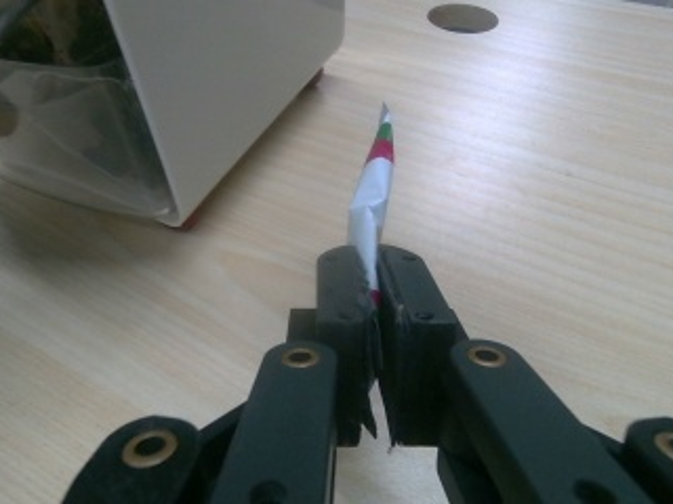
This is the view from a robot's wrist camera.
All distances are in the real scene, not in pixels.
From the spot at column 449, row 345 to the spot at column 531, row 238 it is 13 centimeters.
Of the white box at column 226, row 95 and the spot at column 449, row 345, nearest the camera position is the spot at column 449, row 345.
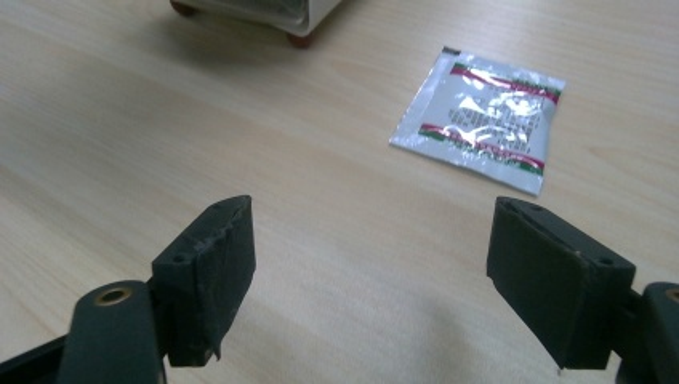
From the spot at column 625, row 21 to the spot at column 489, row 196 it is 20 centimeters.
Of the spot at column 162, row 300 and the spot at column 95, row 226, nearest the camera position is the spot at column 162, row 300.
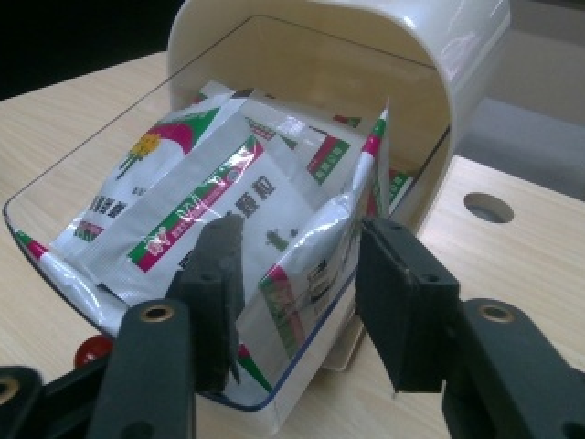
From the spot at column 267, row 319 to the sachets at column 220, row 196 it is 5 centimeters.
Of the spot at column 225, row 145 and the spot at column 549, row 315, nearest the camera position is the spot at column 225, row 145.
